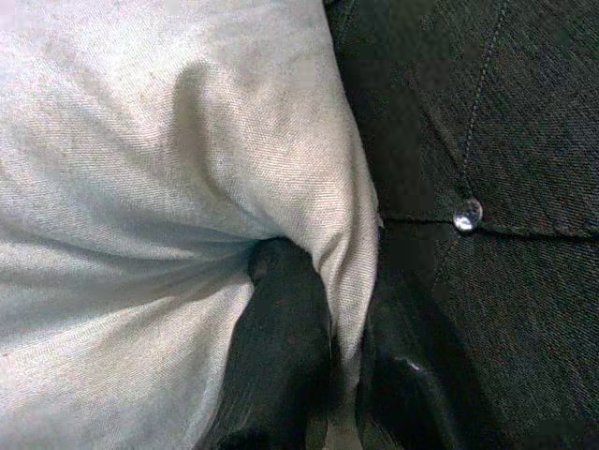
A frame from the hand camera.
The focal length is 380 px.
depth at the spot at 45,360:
0.08 m.
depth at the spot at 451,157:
0.19 m.
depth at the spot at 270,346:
0.06 m.
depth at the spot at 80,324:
0.09 m.
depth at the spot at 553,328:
0.14 m.
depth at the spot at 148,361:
0.08 m.
